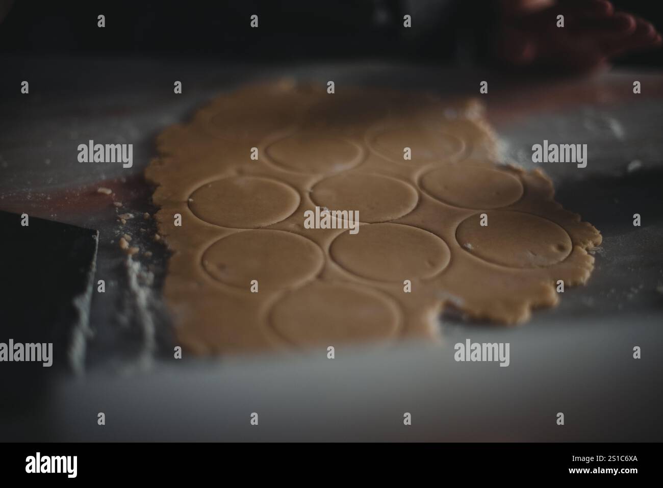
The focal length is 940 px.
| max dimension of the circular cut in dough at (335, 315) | 7 cm. |
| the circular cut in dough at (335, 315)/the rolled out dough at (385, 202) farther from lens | The rolled out dough. |
